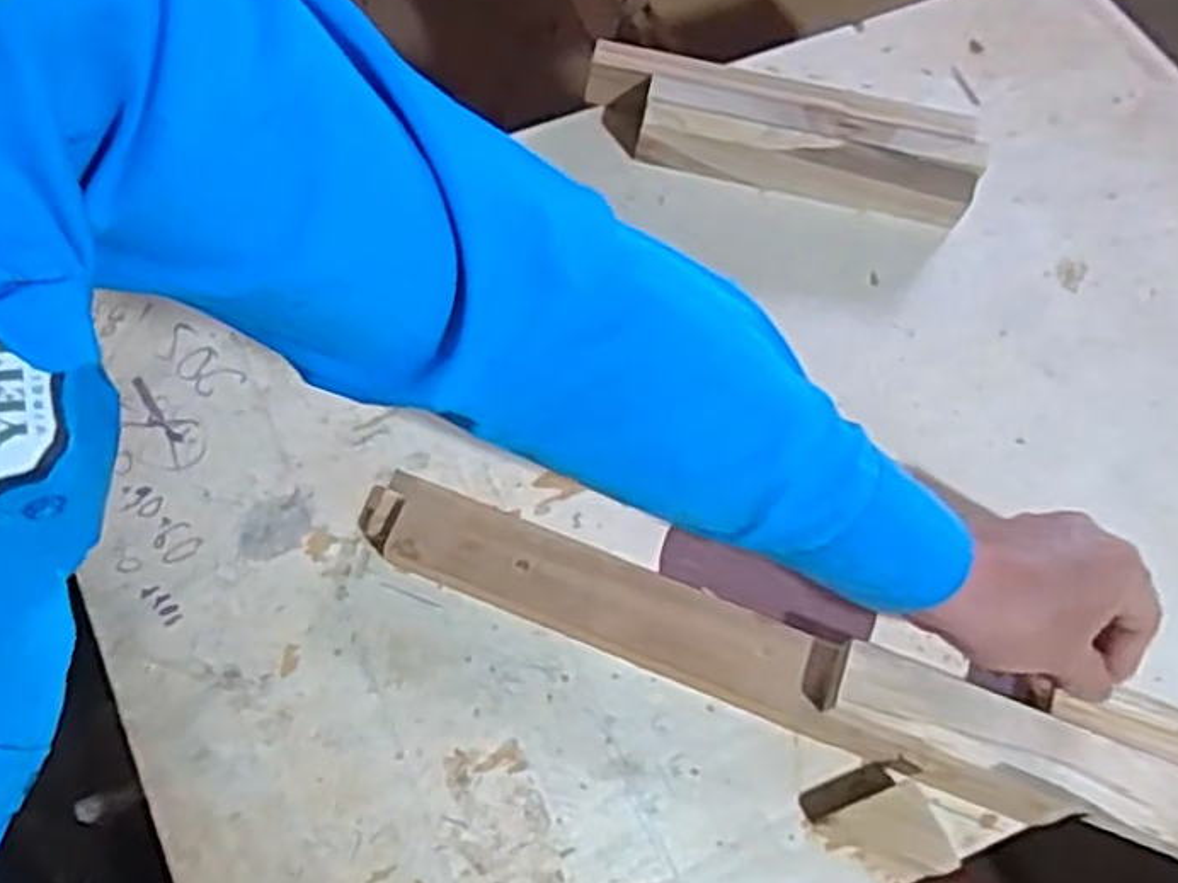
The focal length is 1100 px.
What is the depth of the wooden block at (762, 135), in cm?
72.2
